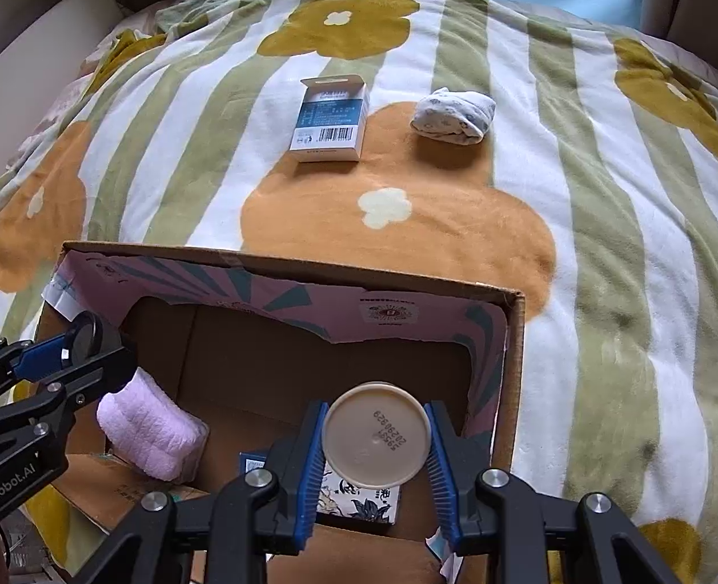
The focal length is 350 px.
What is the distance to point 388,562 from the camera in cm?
15.5

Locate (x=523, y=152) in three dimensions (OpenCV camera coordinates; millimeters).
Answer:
(156, -138, 294)

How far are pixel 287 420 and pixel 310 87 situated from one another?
1.070 ft

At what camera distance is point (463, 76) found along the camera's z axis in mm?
357

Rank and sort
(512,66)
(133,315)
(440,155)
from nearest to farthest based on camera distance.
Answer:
(133,315) → (440,155) → (512,66)

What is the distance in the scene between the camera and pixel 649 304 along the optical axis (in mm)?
211

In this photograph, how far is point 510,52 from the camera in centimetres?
38.8

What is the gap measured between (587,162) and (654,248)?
110 mm

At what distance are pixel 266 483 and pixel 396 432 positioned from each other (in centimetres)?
4.3

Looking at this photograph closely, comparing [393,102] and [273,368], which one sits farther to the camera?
[393,102]

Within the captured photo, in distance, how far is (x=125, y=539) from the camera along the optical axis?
5.1 centimetres

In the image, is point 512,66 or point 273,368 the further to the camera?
point 512,66

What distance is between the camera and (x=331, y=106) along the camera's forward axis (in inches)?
12.60

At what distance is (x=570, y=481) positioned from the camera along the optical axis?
6.61 inches

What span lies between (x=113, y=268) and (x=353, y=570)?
26.6cm

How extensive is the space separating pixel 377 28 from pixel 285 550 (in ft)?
1.92

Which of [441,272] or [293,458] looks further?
[441,272]

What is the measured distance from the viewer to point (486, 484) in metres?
0.07

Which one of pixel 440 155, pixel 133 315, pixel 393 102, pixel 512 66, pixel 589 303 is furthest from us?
pixel 512 66

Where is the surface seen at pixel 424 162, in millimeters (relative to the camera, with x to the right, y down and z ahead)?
(60, -123, 312)

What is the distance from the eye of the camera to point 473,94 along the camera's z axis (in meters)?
0.29

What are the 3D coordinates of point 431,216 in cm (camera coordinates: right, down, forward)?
(5.7, -6.1, 27.2)
